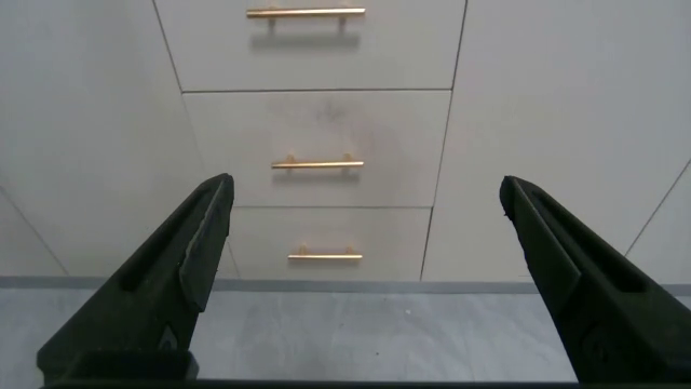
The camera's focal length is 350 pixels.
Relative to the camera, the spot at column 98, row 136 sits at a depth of 573 mm.
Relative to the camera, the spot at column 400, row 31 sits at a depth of 475 mm.
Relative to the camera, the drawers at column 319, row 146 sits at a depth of 589 mm.
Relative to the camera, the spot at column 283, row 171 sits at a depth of 623 mm.
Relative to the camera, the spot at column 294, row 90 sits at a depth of 531 mm.
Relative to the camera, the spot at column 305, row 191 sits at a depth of 649 mm.
